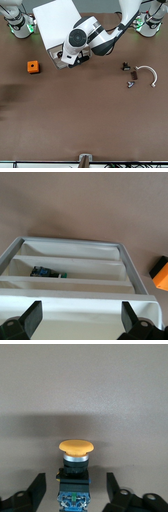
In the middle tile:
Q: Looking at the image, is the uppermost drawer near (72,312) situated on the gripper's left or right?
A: In the photo, the uppermost drawer near (72,312) is found to the left of the gripper.
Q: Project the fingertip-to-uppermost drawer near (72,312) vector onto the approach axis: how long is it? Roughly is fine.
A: In the pointing direction, the distance still to close between the jaws and the uppermost drawer near (72,312) is 3 cm.
